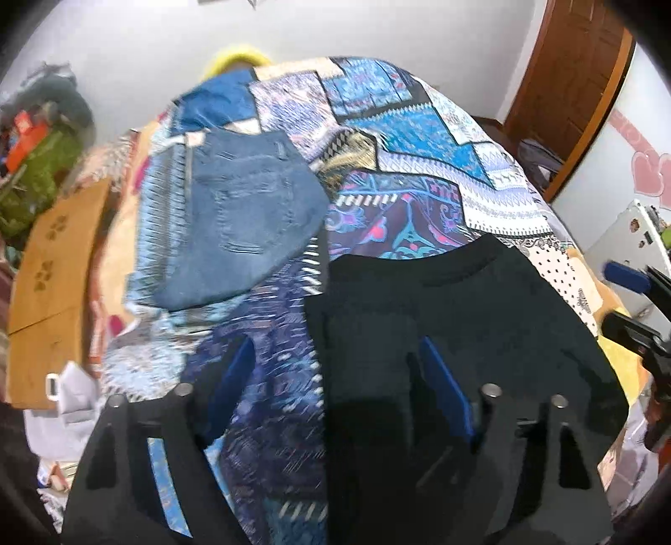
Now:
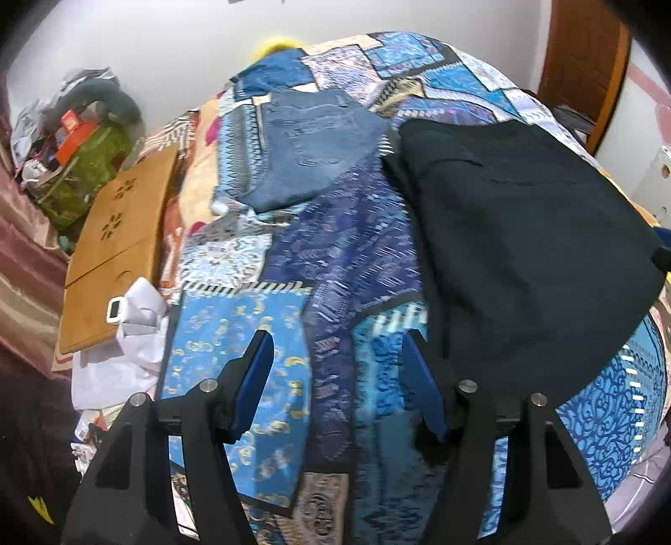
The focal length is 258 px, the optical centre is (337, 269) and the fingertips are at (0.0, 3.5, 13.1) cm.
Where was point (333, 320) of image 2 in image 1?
[247, 472]
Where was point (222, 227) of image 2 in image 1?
[136, 332]
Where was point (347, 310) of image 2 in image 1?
[257, 470]
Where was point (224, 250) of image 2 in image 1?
[141, 358]
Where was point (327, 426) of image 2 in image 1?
out of view
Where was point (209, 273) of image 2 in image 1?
[130, 381]
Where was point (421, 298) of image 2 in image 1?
[322, 498]
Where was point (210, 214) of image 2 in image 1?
[124, 312]
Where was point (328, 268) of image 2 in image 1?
[239, 422]
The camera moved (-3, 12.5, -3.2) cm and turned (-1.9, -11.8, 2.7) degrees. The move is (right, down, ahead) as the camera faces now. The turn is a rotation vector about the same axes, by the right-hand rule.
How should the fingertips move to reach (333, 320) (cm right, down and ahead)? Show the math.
In image 1: (247, 472)
Lens distortion: too large to triangulate
Depth ≈ 19.9 cm
Right of the camera = (x − centre x) × depth / focal length = (333 − 337) × 19.9 / 258 = -0.3 cm
Down from the camera = (y − centre y) × depth / focal length = (320 − 269) × 19.9 / 258 = 3.9 cm
From the fingertips = (right, down, depth) − fingertips = (-0.3, 3.9, 19.9) − (0.0, 3.5, 13.1) = (-0.3, 0.4, 6.8) cm
Would closing now pinch that exact spot? no
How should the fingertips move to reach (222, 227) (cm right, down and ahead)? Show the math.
In image 1: (136, 332)
Lens distortion: too large to triangulate
Depth ≈ 29.8 cm
Right of the camera ≈ -14.4 cm
Down from the camera ≈ -5.3 cm
From the fingertips = (right, down, depth) − fingertips = (-14.4, -5.3, 29.8) − (0.0, 3.5, 13.1) = (-14.4, -8.8, 16.7) cm
Would closing now pinch that exact spot? no
